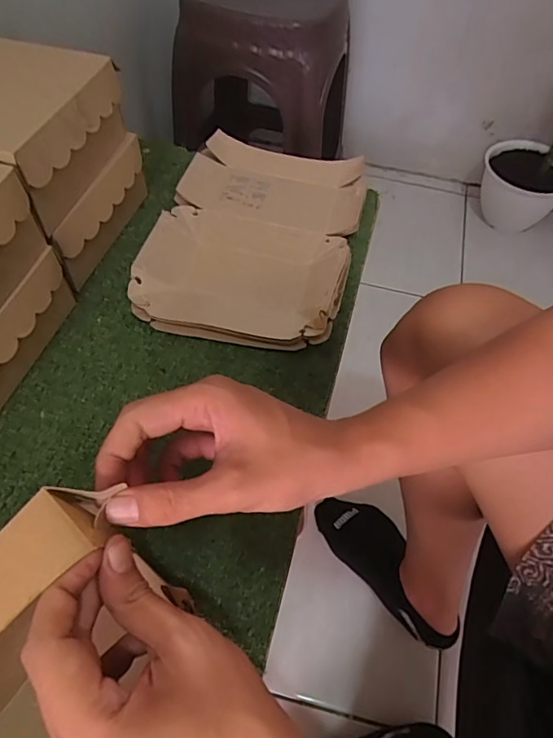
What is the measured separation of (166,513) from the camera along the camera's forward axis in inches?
9.88

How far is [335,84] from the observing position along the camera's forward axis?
112.8 cm

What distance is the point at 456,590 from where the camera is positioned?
2.065 feet

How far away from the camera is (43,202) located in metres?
0.416

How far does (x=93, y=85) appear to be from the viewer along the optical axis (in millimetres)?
441

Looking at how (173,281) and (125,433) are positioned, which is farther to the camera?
(173,281)

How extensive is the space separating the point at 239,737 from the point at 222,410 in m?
0.153

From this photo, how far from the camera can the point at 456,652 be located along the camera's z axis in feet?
2.224

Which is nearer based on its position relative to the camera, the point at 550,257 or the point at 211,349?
the point at 211,349

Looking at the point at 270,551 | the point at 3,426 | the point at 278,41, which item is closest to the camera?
the point at 270,551

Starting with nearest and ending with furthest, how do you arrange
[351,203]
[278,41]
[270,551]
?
[270,551], [351,203], [278,41]

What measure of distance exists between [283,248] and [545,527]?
374 mm

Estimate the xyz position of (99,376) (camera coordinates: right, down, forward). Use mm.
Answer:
(-164, 7, 456)

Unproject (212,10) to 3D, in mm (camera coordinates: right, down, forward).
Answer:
(-112, -632, 874)

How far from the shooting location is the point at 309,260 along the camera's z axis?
53.2cm

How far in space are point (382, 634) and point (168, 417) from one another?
601mm

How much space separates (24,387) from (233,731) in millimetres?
344

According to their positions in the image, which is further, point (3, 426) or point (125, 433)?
point (3, 426)

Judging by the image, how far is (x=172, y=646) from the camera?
0.749 feet

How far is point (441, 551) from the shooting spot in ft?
1.952

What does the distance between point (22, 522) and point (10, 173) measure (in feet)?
0.885

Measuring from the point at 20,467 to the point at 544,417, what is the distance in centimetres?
40.3

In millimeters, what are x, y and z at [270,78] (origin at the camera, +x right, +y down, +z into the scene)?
(-11, -540, 917)
